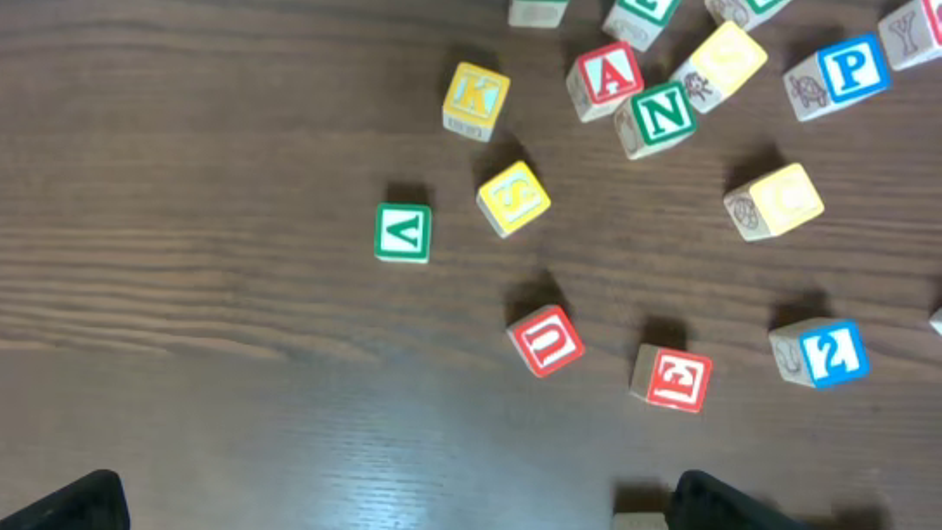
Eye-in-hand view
[request] Can the hand, opened 50 millimetres, get around the yellow block at pixel <728, 59>? (yes/no)
[reply] yes
[request] Tell me if the green block at pixel <400, 219> is wider than 50 millimetres. (yes/no)
[reply] no
[request] Distance from the green block at pixel <400, 219> to the yellow-faced cube at pixel <470, 108>? No need to be exact. Say it as you would aloud.
[reply] seventy-three millimetres
